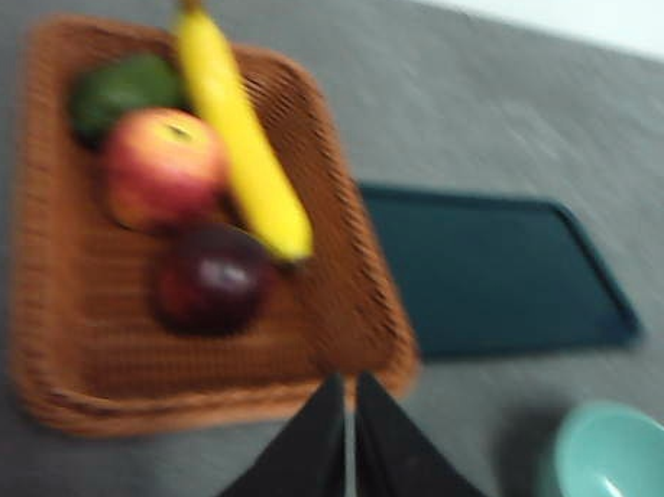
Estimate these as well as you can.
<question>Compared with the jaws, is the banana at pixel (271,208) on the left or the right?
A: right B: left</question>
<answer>B</answer>
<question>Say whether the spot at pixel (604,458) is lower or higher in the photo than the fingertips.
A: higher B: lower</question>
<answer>B</answer>
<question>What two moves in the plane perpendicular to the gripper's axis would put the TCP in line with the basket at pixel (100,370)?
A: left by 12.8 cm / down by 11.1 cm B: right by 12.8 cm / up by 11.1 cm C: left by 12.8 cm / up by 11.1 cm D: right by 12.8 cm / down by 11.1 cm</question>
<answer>A</answer>
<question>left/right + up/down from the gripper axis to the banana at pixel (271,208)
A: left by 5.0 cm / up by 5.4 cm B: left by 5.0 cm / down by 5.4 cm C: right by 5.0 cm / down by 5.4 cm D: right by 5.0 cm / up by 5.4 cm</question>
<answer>B</answer>
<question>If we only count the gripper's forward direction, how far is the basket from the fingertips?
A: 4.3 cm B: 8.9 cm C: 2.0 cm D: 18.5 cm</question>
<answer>D</answer>
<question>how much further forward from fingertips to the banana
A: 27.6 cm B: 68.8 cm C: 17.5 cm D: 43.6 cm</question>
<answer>A</answer>
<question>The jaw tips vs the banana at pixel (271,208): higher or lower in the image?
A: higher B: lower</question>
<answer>B</answer>
